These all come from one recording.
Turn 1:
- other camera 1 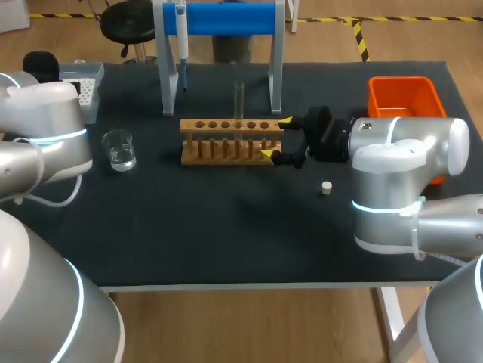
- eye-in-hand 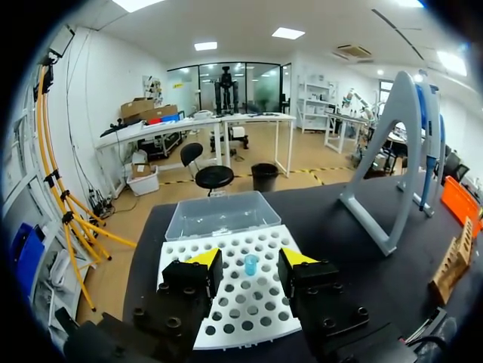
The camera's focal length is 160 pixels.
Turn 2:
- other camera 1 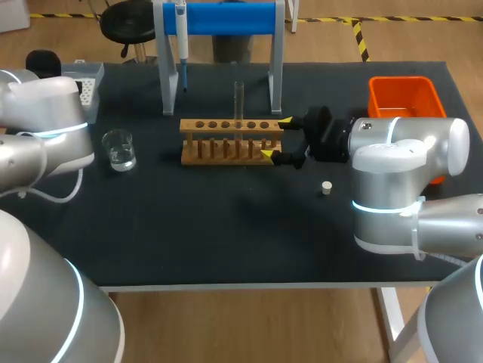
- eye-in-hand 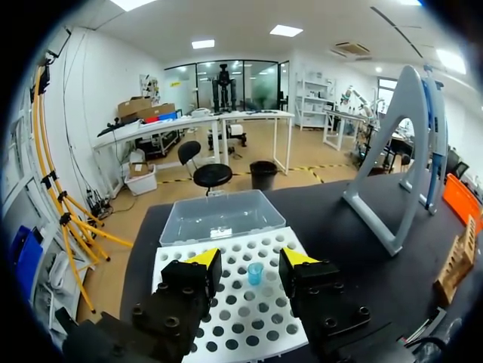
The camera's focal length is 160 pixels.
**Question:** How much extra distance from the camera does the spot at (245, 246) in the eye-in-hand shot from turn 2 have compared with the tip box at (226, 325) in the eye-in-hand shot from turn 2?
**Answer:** 0.06 meters

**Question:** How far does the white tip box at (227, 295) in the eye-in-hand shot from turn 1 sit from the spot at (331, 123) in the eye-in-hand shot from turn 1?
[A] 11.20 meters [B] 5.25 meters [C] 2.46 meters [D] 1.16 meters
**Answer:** B

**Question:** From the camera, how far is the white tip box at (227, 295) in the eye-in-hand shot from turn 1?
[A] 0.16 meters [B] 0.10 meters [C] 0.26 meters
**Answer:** B

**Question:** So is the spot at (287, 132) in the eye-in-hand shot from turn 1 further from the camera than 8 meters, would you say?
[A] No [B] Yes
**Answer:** A

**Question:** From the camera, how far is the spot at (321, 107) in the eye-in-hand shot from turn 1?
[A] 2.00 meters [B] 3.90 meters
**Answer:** B

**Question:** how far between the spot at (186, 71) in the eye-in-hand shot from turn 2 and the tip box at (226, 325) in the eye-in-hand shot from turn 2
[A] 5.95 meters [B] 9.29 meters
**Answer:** A

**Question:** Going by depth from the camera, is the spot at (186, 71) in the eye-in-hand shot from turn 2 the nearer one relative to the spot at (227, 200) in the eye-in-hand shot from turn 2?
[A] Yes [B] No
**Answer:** B

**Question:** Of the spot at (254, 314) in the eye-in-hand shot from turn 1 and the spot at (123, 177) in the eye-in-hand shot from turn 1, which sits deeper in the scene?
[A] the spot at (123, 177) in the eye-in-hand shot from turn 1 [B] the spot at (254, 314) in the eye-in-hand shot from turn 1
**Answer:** A

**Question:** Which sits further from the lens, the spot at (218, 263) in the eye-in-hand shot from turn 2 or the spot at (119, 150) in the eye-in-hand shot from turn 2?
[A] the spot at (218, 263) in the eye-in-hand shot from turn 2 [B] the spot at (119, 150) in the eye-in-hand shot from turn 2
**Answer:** B

